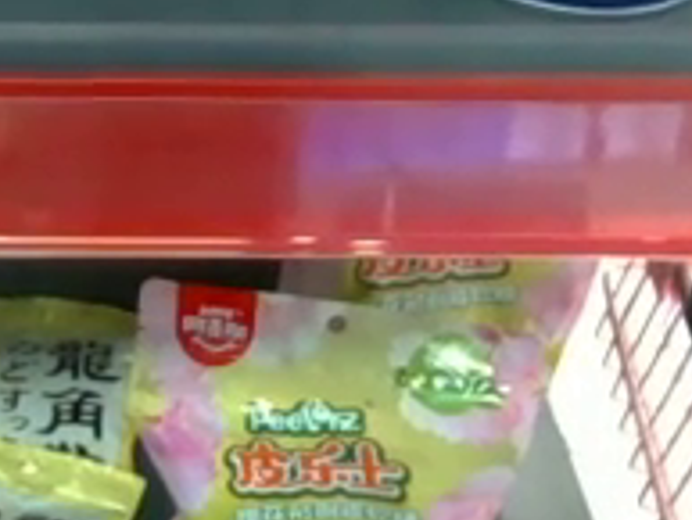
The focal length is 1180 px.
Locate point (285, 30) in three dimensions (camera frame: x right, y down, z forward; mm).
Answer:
(-13, -47, 248)

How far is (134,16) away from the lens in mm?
247

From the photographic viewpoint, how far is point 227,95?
9.55 inches

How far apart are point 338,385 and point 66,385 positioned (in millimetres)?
223

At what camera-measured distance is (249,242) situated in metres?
0.255

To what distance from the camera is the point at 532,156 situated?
0.260 meters

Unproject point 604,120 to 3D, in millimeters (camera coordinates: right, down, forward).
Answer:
(52, -29, 260)

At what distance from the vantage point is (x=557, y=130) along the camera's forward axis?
259 mm

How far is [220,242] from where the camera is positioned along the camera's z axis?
25.3 cm

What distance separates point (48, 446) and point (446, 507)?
23.2 cm

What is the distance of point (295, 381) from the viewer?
1.675 ft

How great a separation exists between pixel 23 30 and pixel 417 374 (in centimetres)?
30.7

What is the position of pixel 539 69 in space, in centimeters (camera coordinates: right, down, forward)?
(3.9, -4.0, 26.0)

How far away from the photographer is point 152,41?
24.3 centimetres

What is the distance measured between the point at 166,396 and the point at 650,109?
0.304 metres

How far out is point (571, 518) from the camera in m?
1.129
